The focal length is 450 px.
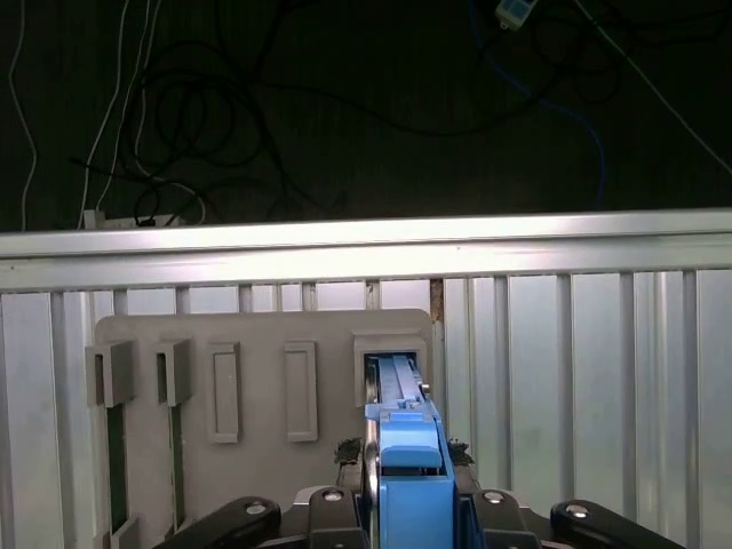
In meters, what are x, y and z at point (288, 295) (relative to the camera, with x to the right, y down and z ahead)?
(-0.048, 0.010, 0.282)

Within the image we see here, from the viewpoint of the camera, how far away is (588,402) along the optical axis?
0.933ft

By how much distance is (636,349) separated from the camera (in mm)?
283

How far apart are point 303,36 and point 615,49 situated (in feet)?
2.516

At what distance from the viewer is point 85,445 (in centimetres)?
28.4

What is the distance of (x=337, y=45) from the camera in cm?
109.3

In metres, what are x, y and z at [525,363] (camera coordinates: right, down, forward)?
(0.101, 0.052, 0.284)

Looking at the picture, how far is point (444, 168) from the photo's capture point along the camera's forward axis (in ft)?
3.633

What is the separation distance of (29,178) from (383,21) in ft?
3.175

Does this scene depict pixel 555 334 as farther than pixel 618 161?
No

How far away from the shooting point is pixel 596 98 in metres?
1.105

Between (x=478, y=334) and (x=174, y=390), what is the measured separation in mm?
183

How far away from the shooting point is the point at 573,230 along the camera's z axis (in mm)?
281

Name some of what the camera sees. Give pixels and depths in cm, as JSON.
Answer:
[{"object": "disk", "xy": [371, 475], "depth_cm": 13.0}, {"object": "grey holder block", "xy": [264, 332], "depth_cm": 27.4}]

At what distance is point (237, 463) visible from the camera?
276 mm

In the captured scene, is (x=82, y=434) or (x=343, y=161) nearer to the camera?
(x=82, y=434)

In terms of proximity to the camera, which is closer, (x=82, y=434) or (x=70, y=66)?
(x=82, y=434)

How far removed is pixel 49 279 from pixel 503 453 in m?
0.307
